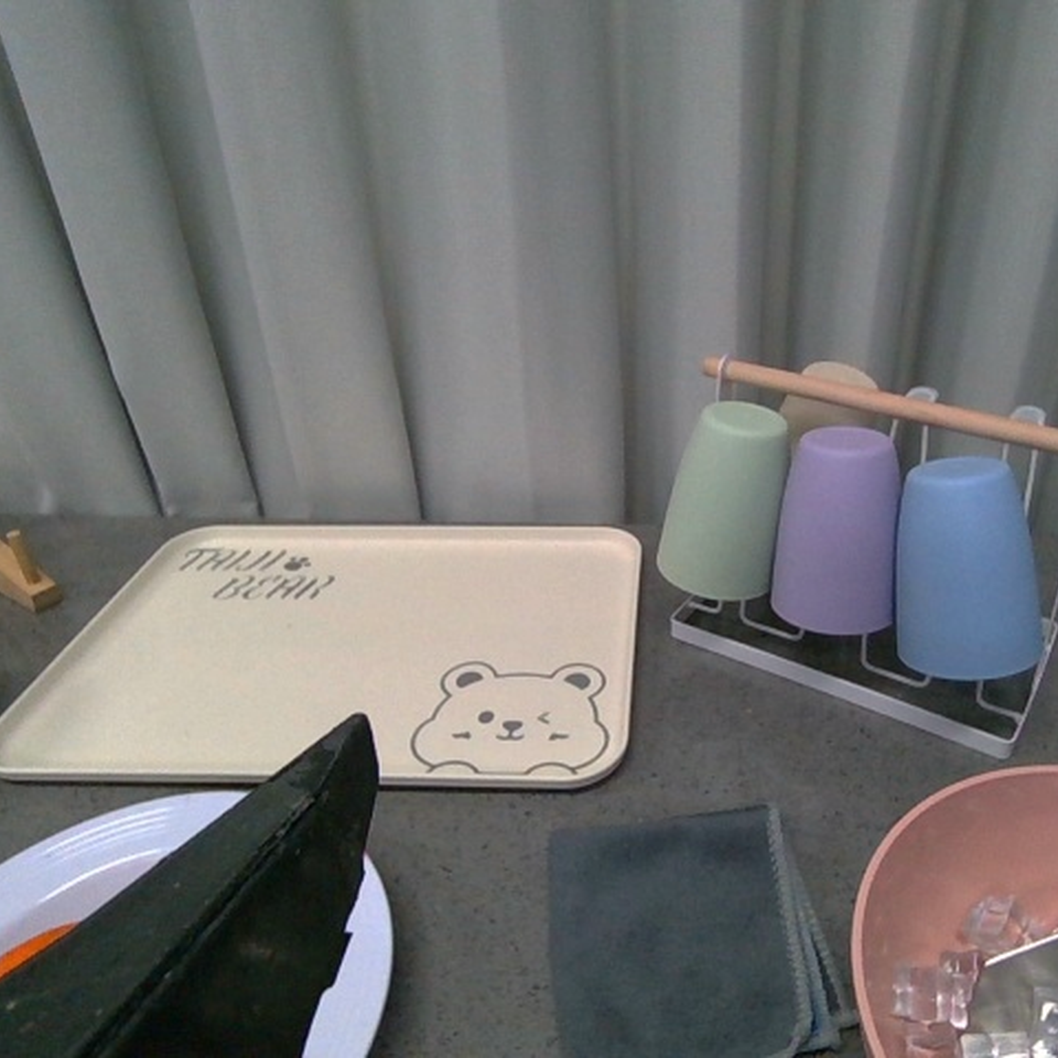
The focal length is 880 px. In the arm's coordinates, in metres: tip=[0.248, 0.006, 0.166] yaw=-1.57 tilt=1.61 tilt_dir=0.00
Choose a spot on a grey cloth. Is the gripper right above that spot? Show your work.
Grey cloth: at (679, 929)
Going straight down, the gripper lands: below the picture
Gap right in the picture ≈ -0.003 m
Gap up in the picture ≈ 0.195 m
Picture right, in the arm's axes = (cos(yaw), sin(yaw)) = (cos(-1.57), sin(-1.57)) = (0.001, -1.000)
Picture up, in the arm's axes = (-sin(yaw), cos(yaw)) = (1.000, 0.001)
Move = gap right * picture right + gap up * picture up = -0.003 * (0.001, -1.000) + 0.195 * (1.000, 0.001) = (0.195, 0.003) m
Target = tip + move = (0.248, 0.006) + (0.195, 0.003) = (0.443, 0.009) m
Distance to move = sqrt(0.195^2 + 0.003^2) = 0.195 m
Lined up (within 0.02 m)? 0.195 >= 0.02, so no
